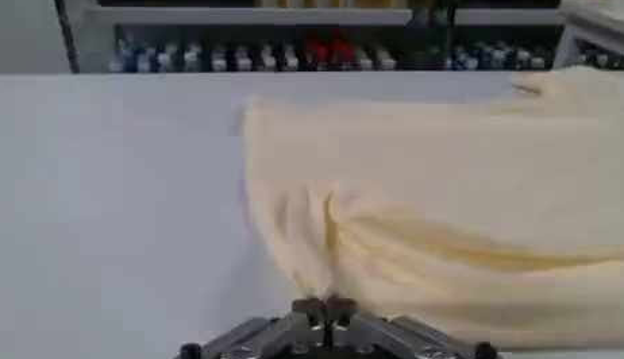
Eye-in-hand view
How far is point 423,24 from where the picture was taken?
1263 mm.
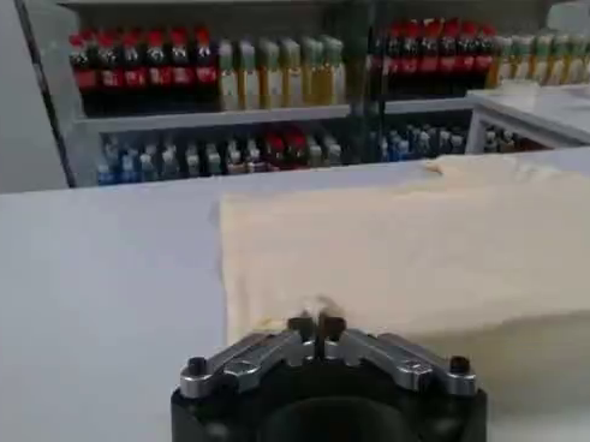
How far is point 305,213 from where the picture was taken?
490 mm.
